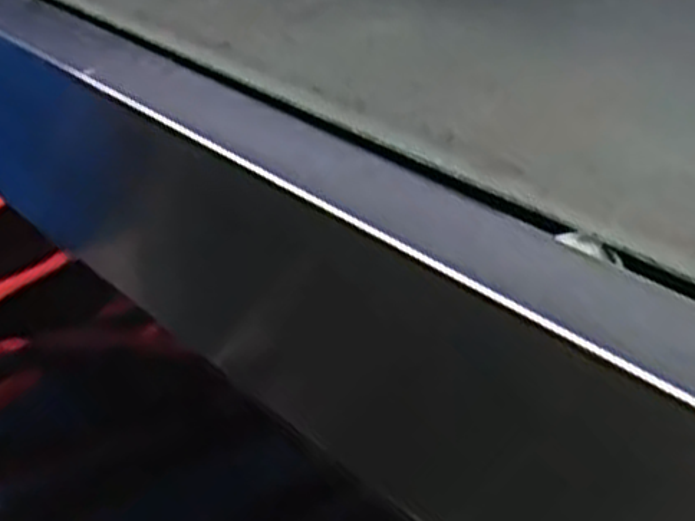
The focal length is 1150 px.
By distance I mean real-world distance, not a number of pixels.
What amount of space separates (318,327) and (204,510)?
1.020ft

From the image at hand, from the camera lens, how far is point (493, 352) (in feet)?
2.405

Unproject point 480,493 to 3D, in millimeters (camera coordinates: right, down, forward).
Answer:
(85, 150, 736)

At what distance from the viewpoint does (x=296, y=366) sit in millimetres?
717

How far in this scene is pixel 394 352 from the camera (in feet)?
2.384

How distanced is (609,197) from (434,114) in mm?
94

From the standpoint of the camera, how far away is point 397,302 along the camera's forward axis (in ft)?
2.361

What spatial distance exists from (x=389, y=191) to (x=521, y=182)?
2.11 inches

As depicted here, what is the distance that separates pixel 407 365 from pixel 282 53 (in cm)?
27.1

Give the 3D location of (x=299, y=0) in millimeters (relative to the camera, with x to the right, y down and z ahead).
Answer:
(-26, -138, 616)

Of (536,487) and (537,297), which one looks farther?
(536,487)

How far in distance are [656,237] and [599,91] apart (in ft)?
0.482

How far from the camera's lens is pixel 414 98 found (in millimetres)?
469

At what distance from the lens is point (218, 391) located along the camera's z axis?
3.553ft

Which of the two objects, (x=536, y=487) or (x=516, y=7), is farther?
(x=536, y=487)

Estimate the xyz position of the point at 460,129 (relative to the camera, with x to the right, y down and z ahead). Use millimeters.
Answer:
(42, -49, 439)

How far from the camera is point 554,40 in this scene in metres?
0.553

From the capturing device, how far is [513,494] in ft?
2.409

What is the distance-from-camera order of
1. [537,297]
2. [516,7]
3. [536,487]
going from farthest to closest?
[536,487] → [516,7] → [537,297]

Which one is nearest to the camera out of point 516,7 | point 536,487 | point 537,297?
point 537,297

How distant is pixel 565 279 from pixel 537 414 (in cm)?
42.1

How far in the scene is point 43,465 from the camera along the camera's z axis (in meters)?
1.009
